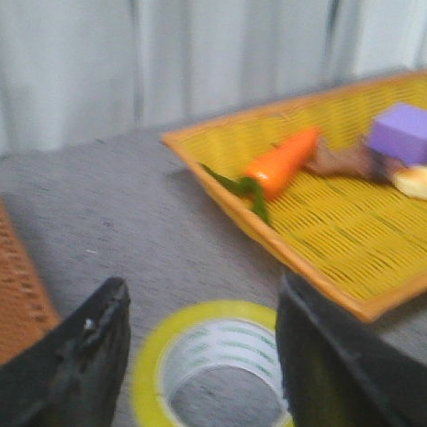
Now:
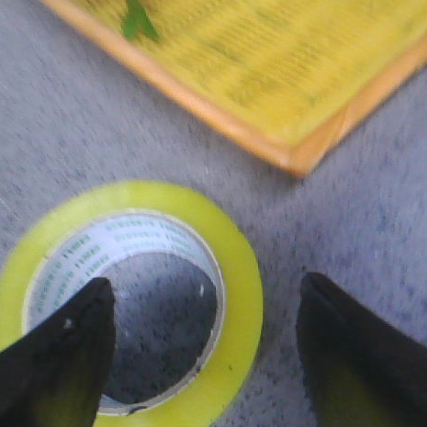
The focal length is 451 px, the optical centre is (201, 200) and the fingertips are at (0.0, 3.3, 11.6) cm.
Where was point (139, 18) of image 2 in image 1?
[260, 212]
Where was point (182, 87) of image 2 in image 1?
[293, 250]
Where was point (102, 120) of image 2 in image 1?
[216, 271]
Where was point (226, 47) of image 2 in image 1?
[315, 245]
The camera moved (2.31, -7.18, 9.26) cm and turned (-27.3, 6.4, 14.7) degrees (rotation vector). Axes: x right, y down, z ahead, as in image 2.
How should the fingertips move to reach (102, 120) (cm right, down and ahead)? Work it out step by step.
Match in image 1: (216, 271)
Lens distortion: small
Without the rotation = (216, 271) rotated by (27.3, -6.4, -14.7) degrees = (154, 53)
Parallax in y = 53 - 120 = -67 px
Pixels from centre = 53 - 200 = -147 px
Depth = (focal length * move down - pixels from centre * move ahead) / parallax = (451 * (-7.18) - (-147) * 9.26) / (-67) = (-3238.18 - (-1361.22)) / (-67) = -1876.96 / (-67) = 28.0 cm
Right of the camera = (x - centre x) * depth / focal length = (102 - 201) * 28.0 / 451 = -6.1 cm
Down from the camera = (y - centre y) * depth / focal length = (120 - 200) * 28.0 / 451 = -5.0 cm
From the fingertips = (right, down, depth) - fingertips = (-6.1, -5.0, 28.0) - (0.0, 3.3, 11.6) = (-6.1, -8.3, 16.4) cm
Would the fingertips close on that exact spot? no
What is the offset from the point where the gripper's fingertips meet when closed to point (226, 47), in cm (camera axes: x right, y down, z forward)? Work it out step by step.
Match in image 1: (315, 245)
Lens distortion: small
Without the rotation = (315, 245) rotated by (27.3, -6.4, -14.7) degrees = (248, -2)
Parallax in y = -2 - 47 = -49 px
Pixels from centre = -2 - 200 = -202 px
Depth = (focal length * move down - pixels from centre * move ahead) / parallax = (451 * (-7.18) - (-202) * 9.26) / (-49) = (-3238.18 - (-1870.52)) / (-49) = -1367.66 / (-49) = 27.9 cm
Right of the camera = (x - centre x) * depth / focal length = (226 - 201) * 27.9 / 451 = 1.5 cm
Down from the camera = (y - centre y) * depth / focal length = (47 - 200) * 27.9 / 451 = -9.5 cm
From the fingertips = (right, down, depth) - fingertips = (1.5, -9.5, 27.9) - (0.0, 3.3, 11.6) = (1.5, -12.8, 16.3) cm
Would the fingertips close on that exact spot? no
